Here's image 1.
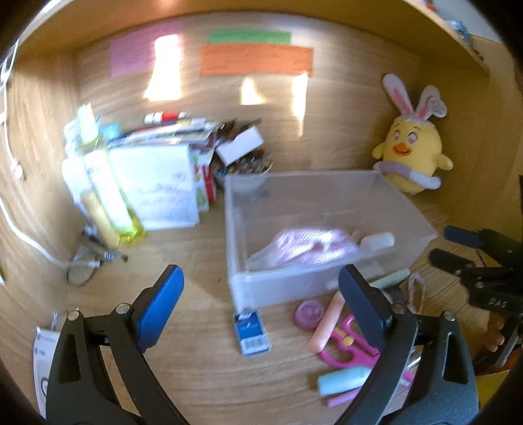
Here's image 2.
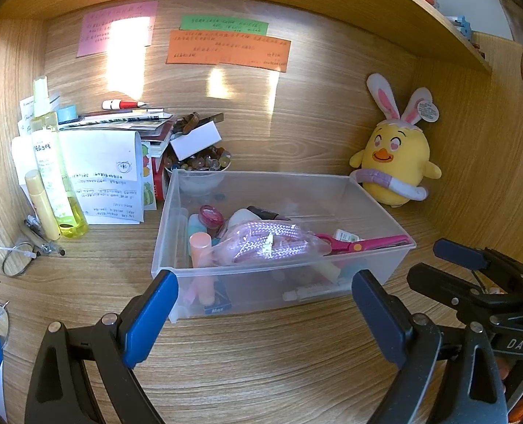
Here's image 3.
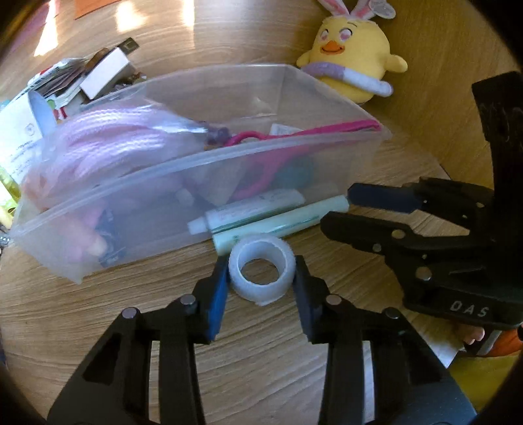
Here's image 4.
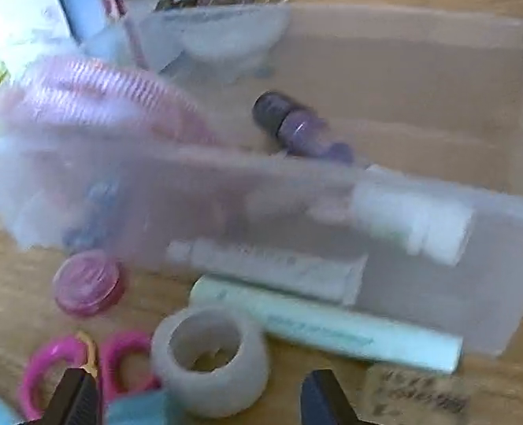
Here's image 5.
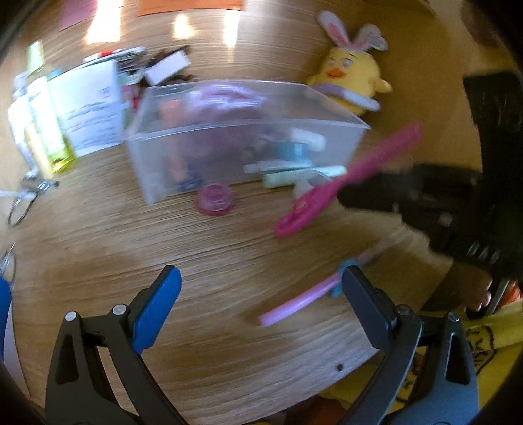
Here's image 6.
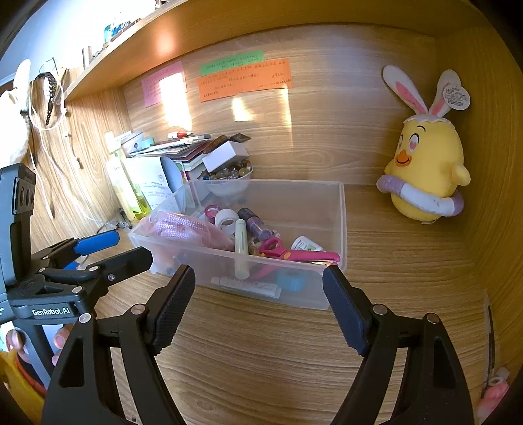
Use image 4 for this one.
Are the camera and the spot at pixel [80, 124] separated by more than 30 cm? no
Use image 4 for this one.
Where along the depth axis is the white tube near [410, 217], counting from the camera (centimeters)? 13.8 cm
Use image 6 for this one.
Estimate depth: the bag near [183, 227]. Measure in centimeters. 19.0 cm
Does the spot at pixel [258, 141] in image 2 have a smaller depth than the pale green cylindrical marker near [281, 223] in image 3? no
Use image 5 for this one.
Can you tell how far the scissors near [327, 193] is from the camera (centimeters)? 13.2 cm
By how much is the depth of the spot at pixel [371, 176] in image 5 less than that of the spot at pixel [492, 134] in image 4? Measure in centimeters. 14.8 cm
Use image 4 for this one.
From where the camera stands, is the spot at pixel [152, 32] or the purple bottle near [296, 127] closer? the purple bottle near [296, 127]
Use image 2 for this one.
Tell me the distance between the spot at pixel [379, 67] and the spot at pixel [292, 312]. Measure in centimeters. 49.3 cm
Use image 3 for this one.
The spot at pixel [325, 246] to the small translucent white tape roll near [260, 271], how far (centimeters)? 5.2 cm
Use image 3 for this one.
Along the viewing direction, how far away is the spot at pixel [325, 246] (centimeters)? 14.2 cm
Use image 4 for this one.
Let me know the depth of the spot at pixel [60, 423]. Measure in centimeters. 8.5 cm
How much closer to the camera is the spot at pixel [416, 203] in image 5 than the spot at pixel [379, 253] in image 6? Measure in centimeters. 15.5 cm
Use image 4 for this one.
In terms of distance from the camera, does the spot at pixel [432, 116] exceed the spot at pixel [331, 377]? yes
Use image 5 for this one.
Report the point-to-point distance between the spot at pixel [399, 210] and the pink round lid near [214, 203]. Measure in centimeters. 14.6 cm
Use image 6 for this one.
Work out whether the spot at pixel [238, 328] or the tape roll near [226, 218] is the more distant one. the tape roll near [226, 218]
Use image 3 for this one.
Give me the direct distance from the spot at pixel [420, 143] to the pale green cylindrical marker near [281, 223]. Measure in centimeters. 32.8 cm
